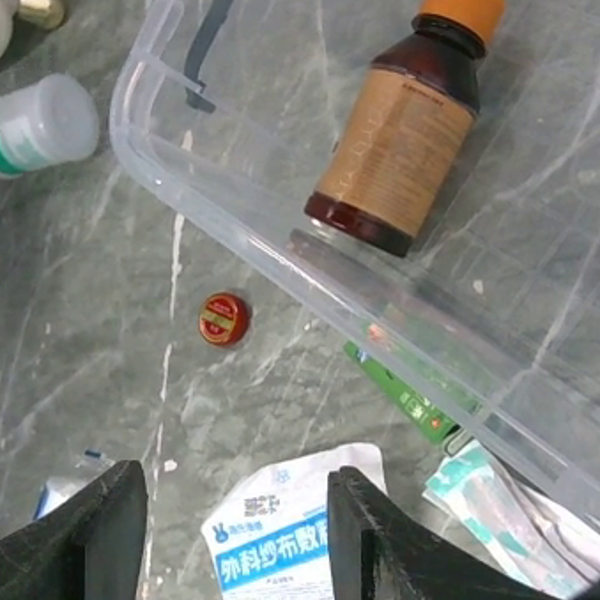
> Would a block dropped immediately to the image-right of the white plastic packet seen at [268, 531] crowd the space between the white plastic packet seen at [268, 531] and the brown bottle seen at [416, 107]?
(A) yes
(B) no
A
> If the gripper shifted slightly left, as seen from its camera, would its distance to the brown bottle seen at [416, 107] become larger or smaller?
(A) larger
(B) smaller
A
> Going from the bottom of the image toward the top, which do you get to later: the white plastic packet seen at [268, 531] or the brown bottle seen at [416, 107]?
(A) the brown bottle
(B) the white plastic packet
A
